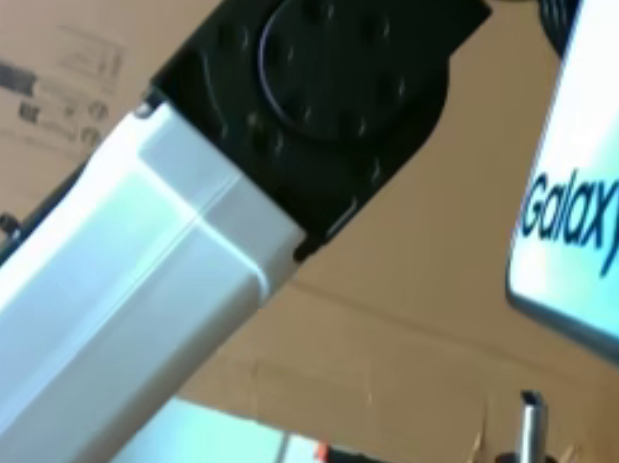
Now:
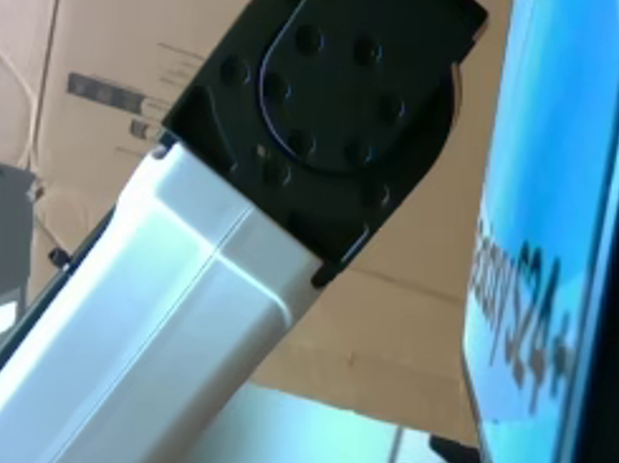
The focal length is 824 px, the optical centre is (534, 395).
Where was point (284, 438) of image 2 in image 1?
[161, 455]
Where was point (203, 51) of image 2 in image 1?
[106, 35]
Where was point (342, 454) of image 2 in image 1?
out of view
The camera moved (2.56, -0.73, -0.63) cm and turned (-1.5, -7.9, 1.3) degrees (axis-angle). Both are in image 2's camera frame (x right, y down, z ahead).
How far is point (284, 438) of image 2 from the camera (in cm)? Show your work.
Match in image 1: (161, 455)
Lens distortion: small
Without the rotation = (161, 455) rotated by (1.5, 7.9, -1.3) degrees = (292, 438)
Parallax in x = 292 - 284 = 8 px, too small to triangulate
Depth ≈ 355.5 cm
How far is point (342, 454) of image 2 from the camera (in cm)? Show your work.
Match in image 1: out of view, so can't triangulate
Depth ≈ 356.9 cm
